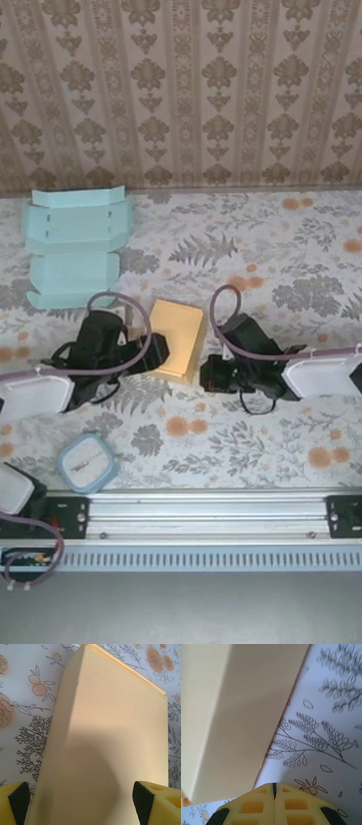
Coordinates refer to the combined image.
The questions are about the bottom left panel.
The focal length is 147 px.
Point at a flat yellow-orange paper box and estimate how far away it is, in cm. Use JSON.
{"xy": [107, 738], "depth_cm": 10.3}
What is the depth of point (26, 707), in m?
0.121
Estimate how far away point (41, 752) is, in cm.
12.0
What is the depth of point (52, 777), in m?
0.090
